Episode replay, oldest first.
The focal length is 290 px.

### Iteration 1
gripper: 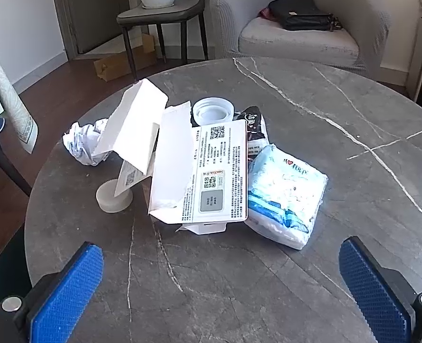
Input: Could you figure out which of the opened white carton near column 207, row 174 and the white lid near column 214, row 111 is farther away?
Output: the white lid

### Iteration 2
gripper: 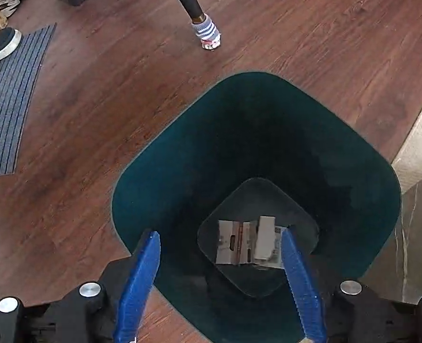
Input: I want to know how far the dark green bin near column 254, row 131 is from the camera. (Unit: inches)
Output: approximately 15.1 in
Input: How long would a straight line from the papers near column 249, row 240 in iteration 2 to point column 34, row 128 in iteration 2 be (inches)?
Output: approximately 24.6 in
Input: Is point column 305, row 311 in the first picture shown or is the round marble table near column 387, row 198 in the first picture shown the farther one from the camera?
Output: the round marble table near column 387, row 198 in the first picture shown
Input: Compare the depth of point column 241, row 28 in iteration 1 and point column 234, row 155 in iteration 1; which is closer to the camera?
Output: point column 234, row 155 in iteration 1
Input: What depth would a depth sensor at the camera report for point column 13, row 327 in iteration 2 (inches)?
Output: approximately 2.2 in
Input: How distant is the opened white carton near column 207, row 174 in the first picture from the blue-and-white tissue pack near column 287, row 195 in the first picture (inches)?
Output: approximately 2.3 in
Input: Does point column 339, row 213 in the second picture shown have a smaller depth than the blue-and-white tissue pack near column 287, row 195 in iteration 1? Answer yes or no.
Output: no
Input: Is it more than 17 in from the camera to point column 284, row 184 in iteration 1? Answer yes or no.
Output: no
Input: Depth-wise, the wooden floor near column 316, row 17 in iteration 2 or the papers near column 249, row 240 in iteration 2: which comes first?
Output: the papers
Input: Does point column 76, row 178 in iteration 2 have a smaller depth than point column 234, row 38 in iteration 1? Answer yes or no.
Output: yes
